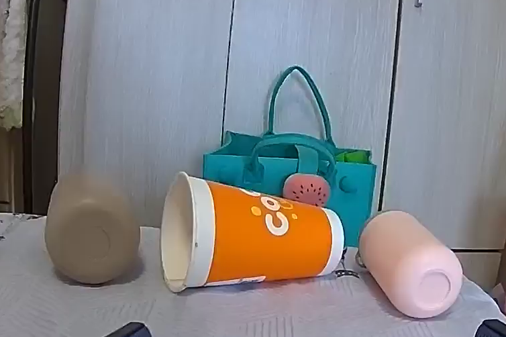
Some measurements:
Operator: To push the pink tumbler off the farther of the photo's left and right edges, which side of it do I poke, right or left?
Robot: right
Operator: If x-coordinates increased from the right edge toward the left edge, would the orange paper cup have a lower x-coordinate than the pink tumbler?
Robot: no
